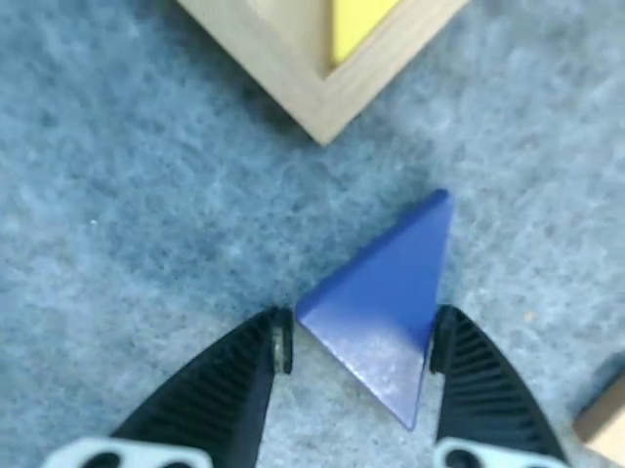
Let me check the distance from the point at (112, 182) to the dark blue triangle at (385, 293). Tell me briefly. I get 7.0cm.
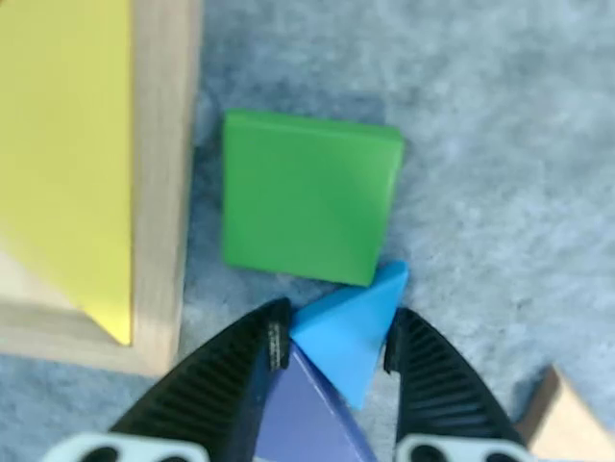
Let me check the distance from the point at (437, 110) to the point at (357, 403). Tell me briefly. I get 8.9cm.
